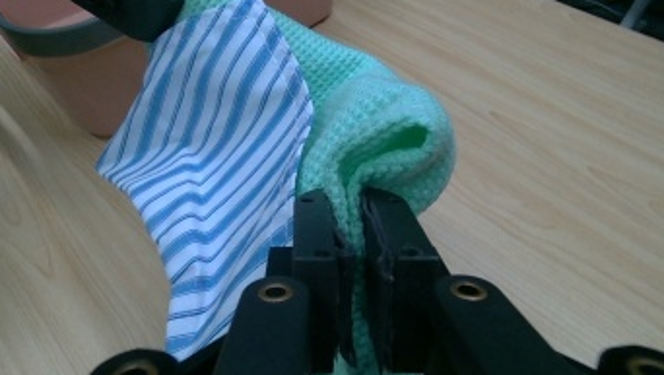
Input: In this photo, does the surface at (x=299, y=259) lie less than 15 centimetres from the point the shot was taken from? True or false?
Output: true
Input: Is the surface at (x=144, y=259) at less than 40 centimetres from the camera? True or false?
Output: true
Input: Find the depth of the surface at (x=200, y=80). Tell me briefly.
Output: The surface at (x=200, y=80) sits about 13.6 centimetres away.
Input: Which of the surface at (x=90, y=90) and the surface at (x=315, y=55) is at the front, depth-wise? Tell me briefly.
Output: Going with the surface at (x=315, y=55).
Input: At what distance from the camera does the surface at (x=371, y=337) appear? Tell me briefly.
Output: The surface at (x=371, y=337) sits about 8.7 centimetres away.
